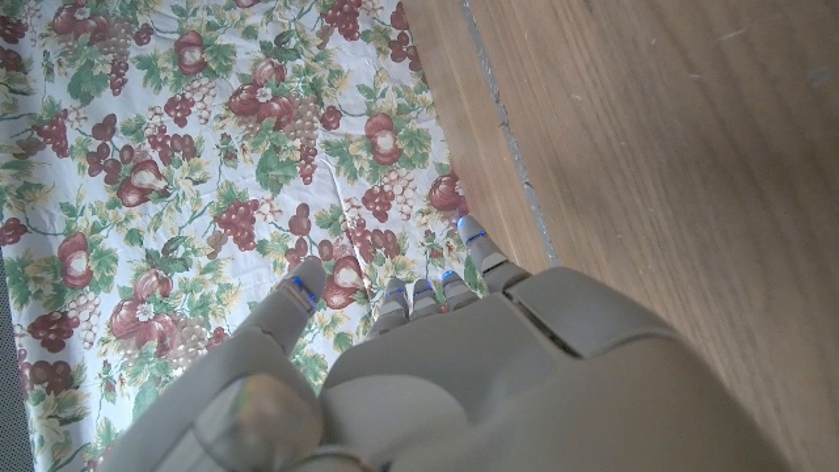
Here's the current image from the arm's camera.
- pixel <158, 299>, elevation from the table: 22.1 inches
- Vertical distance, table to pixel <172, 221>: 20.3 inches
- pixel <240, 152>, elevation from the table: 14.5 inches
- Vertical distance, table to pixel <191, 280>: 19.7 inches
